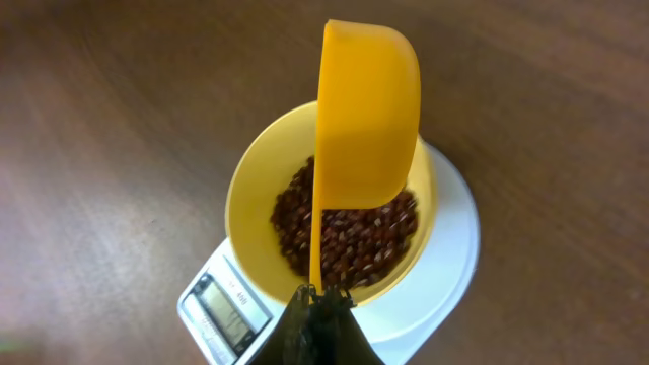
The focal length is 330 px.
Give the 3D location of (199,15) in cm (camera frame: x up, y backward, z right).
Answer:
(20.8, -40.8, -15.3)

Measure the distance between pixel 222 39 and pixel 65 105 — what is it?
0.809 ft

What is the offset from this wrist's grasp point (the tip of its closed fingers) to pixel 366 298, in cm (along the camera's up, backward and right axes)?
(-1.9, -5.8, 2.1)

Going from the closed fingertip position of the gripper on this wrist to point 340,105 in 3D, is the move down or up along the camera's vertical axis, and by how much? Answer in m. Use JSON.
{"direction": "up", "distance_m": 0.058}

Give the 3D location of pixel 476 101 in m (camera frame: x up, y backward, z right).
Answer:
(0.063, -0.256, 0.121)

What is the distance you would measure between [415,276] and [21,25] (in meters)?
0.747

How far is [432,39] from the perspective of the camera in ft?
0.947

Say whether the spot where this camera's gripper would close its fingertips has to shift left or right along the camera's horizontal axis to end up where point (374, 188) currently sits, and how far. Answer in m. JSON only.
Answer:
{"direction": "right", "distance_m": 0.018}

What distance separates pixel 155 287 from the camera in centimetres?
29.7

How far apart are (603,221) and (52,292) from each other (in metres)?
0.484

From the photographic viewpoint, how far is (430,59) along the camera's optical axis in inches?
11.11

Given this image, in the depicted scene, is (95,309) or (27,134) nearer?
(95,309)

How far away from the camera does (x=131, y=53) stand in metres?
0.429

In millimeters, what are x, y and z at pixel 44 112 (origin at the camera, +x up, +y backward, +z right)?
(97, -452, -385)

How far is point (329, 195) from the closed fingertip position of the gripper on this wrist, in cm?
3.4

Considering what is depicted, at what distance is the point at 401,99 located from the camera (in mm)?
104

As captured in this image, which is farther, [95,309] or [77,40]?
[77,40]

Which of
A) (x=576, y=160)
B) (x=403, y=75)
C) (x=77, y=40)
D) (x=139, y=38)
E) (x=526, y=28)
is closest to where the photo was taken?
(x=403, y=75)

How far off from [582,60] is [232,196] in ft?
0.882

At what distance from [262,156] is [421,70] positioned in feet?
0.536

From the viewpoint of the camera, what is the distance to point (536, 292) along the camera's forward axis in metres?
0.203

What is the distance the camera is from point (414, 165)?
19.6cm

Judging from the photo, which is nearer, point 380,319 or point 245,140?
point 380,319

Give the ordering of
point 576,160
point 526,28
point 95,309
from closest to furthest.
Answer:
point 576,160 → point 526,28 → point 95,309

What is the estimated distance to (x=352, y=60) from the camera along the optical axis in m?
0.103

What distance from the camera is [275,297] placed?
16.9 cm

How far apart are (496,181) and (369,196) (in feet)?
0.529
